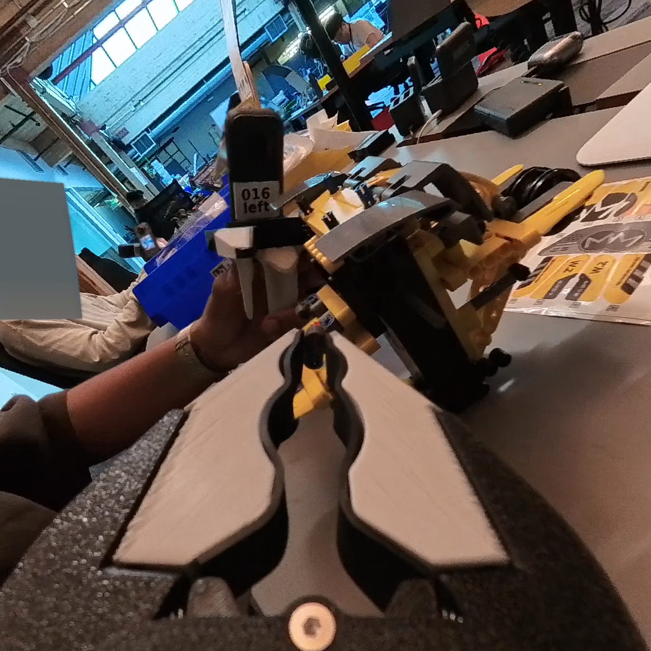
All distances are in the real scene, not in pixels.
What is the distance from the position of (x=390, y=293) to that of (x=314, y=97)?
4.994 metres

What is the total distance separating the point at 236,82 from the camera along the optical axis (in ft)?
4.608

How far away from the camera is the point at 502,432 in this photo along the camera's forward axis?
0.190 m

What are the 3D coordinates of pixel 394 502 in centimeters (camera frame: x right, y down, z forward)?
(1.3, 3.3, 7.0)

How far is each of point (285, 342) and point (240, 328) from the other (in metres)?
0.218

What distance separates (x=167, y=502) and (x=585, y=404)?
18.1 centimetres

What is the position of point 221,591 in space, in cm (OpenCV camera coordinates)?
(-1.5, 3.9, 5.4)

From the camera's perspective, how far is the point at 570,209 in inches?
7.00

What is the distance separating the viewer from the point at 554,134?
1.332ft

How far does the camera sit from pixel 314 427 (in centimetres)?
27.7

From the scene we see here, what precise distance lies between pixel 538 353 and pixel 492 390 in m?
0.031

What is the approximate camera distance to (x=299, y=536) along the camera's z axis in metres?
0.211

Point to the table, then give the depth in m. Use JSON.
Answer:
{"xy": [618, 412], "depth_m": 0.166}

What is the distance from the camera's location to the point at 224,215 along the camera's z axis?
0.698m

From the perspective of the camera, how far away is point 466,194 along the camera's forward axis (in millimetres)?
153
